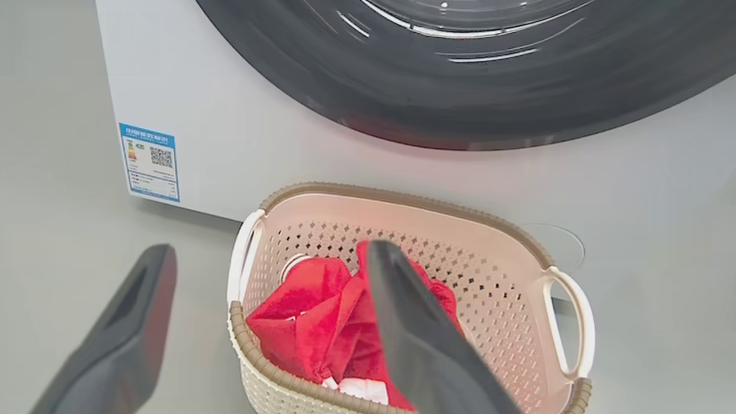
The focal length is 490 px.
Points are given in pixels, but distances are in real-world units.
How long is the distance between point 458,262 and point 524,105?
188 millimetres

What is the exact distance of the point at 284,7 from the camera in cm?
39.4

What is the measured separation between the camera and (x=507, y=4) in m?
0.416

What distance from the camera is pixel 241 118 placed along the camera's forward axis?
1.594 feet

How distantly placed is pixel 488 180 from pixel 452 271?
0.102 metres

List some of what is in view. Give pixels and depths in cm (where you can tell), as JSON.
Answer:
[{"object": "clothes", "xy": [313, 321]}, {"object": "basket", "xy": [514, 291]}, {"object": "washing machine door", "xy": [242, 19], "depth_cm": 39.7}]

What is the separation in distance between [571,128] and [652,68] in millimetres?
67

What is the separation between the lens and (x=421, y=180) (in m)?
0.523

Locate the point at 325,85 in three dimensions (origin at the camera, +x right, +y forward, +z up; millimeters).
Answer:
(-37, 431, 107)

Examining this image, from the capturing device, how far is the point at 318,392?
360mm

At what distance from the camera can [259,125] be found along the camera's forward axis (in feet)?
1.603

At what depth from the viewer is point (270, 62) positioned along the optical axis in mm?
423

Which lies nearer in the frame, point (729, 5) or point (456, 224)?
point (729, 5)

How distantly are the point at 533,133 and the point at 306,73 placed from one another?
194 mm

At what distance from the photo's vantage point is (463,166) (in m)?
0.508

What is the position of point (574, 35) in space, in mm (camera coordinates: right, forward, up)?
(149, 391, 126)
